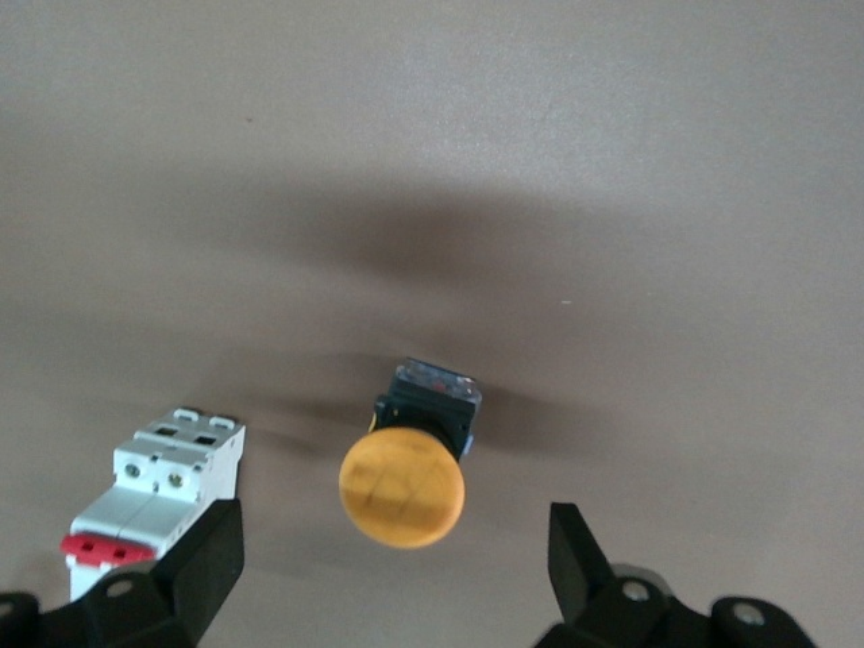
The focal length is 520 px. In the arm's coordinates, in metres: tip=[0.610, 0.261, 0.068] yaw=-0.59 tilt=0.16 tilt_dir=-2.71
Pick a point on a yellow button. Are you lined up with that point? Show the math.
Yellow button: at (401, 490)
Where the gripper would land: (401, 516)
Gap right in the picture ~ 0.001 m
Gap up in the picture ~ 0.013 m
Picture right, in the arm's axes = (cos(yaw), sin(yaw)) = (cos(-0.59), sin(-0.59)) = (0.831, -0.556)
Picture up, in the arm's axes = (-sin(yaw), cos(yaw)) = (0.556, 0.831)
Move = gap right * picture right + gap up * picture up = 0.001 * (0.831, -0.556) + 0.013 * (0.556, 0.831) = (0.008, 0.010) m
New position = tip + move = (0.610, 0.261) + (0.008, 0.010) = (0.618, 0.271) m
Distance to move = sqrt(0.008**2 + 0.010**2) = 0.013 m
Lined up (within 0.02 m)? 0.013 < 0.02, so yes
